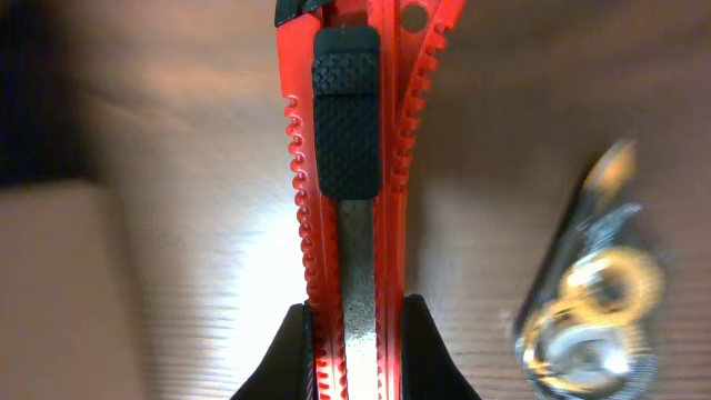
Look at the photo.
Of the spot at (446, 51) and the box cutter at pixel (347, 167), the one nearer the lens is the box cutter at pixel (347, 167).
